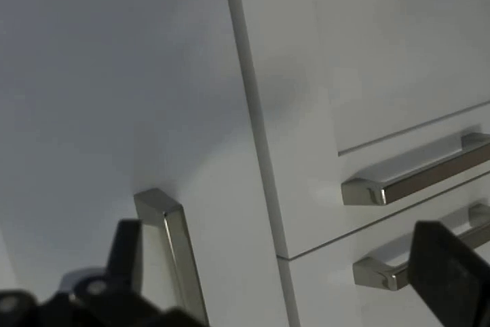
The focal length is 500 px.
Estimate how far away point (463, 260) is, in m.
0.131
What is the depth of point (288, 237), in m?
0.334
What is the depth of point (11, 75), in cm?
24.7
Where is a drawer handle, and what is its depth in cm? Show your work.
Location: (180, 263)
Edge pixels: (150, 189), (208, 319)
Size in the image = √((208 - 150)² + (319 - 189)²) = 142 px
Real size ≈ 7.7 cm
Depth = focal length × real size / size in the image = 500 × 7.7 / 142 = 27.1 cm
